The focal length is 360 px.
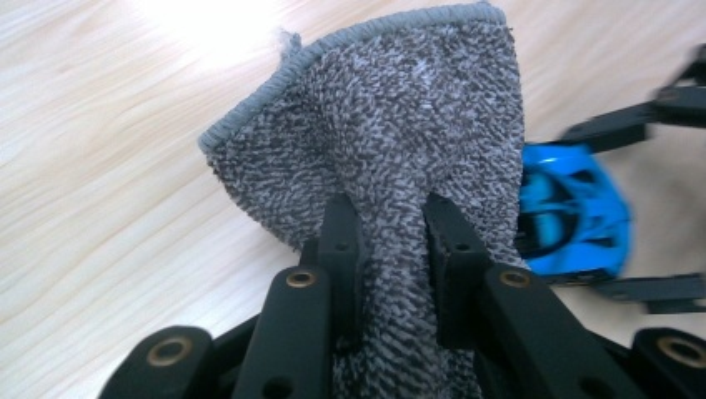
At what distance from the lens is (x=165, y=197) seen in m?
0.173

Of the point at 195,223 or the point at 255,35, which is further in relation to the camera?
the point at 255,35

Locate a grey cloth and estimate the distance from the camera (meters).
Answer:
(392, 150), 0.085 meters

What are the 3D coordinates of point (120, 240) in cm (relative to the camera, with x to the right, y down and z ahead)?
(-10.6, 1.9, 16.4)

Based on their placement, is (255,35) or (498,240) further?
(255,35)

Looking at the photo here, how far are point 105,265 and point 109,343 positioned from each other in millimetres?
34

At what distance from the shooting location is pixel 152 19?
0.679 feet

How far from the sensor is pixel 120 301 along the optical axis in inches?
6.11

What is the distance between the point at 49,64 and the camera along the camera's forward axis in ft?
0.629

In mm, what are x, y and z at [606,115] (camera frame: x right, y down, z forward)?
(129, -43, 182)

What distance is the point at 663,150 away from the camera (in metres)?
0.207

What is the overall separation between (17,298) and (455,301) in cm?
18.3

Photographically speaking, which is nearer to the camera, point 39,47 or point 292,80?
point 292,80

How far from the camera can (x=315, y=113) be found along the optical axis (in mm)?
92

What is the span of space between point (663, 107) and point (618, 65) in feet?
0.261

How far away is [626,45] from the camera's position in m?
0.233

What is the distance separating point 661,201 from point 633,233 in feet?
0.093

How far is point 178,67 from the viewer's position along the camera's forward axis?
19.8cm
